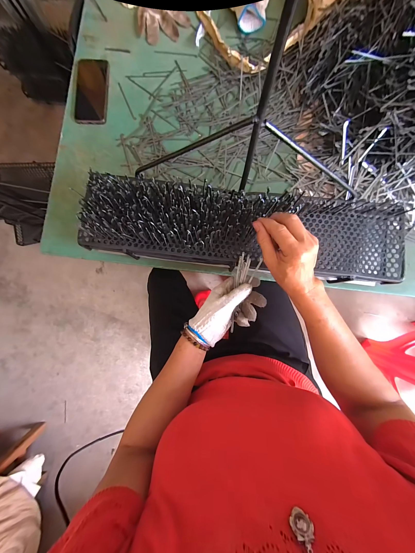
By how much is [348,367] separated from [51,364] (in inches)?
52.48

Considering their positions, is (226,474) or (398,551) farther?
(226,474)

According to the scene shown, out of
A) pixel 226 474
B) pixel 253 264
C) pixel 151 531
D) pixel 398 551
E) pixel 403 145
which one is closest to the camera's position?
pixel 398 551

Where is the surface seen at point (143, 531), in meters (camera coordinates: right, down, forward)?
(-0.056, 0.220, 0.175)

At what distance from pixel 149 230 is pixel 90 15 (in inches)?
25.75

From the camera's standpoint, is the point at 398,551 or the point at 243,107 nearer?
the point at 398,551

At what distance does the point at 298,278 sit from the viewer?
28.8 cm

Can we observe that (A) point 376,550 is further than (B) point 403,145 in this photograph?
No

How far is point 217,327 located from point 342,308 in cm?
101.7

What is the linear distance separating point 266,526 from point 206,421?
10.8 centimetres

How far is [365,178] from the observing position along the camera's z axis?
1.474 ft

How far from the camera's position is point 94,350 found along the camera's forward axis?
1078 millimetres

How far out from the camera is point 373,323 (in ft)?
3.414

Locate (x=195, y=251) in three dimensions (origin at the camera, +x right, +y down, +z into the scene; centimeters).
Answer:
(-2.3, -4.8, 38.2)

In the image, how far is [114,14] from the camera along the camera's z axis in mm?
529

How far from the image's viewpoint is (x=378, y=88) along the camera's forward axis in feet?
1.433

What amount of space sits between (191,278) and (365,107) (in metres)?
0.883

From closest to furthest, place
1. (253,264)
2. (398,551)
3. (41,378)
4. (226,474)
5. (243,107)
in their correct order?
1. (398,551)
2. (226,474)
3. (253,264)
4. (243,107)
5. (41,378)

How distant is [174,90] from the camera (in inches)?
19.98

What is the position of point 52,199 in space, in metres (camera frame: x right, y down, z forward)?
(-0.368, -0.184, 0.481)

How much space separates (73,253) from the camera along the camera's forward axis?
47.8 cm

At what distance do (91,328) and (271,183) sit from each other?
1.096m

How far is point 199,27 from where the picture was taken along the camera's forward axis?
51.6 centimetres
